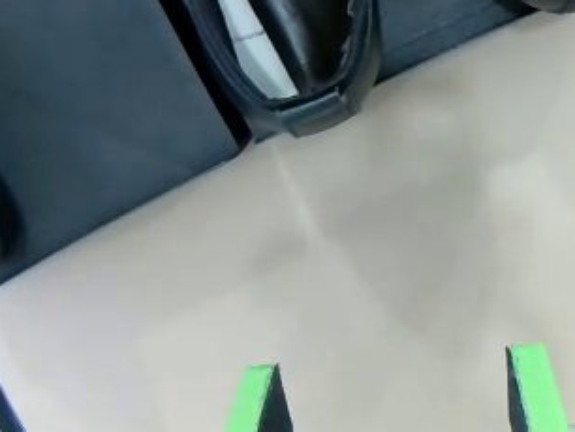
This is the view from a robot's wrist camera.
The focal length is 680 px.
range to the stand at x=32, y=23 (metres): 0.324
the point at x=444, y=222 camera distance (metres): 0.378
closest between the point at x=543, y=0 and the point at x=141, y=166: point at x=543, y=0
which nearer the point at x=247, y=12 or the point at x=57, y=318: point at x=247, y=12
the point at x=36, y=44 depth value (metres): 0.327
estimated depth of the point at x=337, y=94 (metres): 0.229
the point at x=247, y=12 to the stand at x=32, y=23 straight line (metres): 0.121
